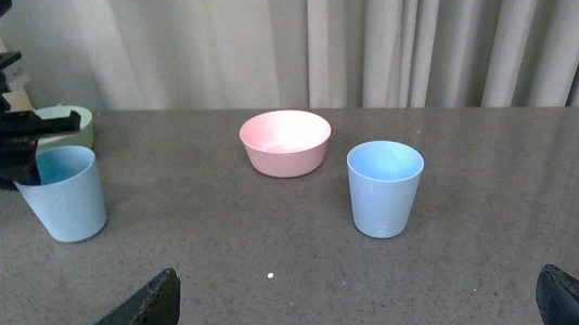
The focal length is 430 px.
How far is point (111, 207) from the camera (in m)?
0.512
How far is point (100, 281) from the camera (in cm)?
41.2
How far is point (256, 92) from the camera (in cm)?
73.5
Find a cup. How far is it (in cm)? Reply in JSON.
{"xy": [384, 168], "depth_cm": 47.5}
